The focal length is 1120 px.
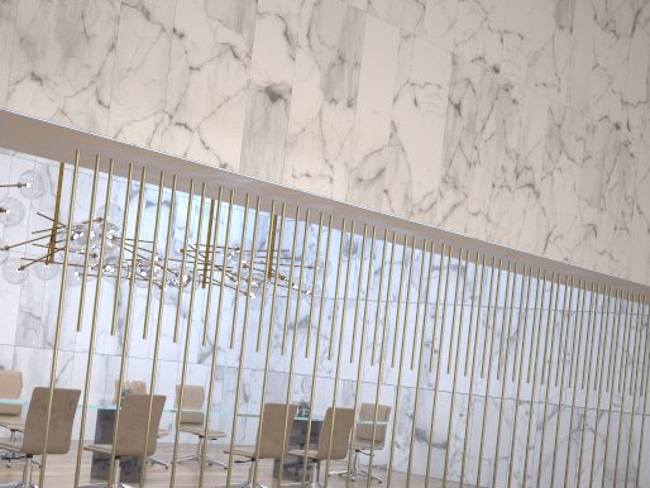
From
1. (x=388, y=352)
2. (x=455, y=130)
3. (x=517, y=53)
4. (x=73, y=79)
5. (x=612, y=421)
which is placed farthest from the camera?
(x=388, y=352)

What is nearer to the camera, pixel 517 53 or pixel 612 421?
pixel 517 53

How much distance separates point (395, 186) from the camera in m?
7.77

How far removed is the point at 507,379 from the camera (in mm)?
15574

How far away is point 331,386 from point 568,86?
8935 millimetres

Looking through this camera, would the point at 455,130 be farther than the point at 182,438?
No

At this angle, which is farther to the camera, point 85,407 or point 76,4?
point 85,407

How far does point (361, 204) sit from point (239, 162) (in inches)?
45.5

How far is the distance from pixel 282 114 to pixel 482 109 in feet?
7.20

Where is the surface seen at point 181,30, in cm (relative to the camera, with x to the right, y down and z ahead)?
(-80, -118, 627)

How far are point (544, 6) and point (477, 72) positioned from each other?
1103mm

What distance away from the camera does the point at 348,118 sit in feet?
24.2

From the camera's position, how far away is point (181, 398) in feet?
21.8

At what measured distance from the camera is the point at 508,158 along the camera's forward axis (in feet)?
29.1

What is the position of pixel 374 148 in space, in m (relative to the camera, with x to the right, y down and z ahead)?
(0.33, -0.63, 7.60)

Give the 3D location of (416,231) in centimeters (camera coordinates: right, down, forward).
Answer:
(68, -8, 854)

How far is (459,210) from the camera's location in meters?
8.36

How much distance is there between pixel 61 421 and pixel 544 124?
185 inches

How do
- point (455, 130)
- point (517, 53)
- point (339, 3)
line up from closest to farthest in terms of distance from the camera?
point (339, 3), point (455, 130), point (517, 53)

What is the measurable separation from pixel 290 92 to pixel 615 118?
420 cm

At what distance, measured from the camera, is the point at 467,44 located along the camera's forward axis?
8404 mm

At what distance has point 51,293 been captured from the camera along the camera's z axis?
1515 cm

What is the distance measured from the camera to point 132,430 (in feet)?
32.9
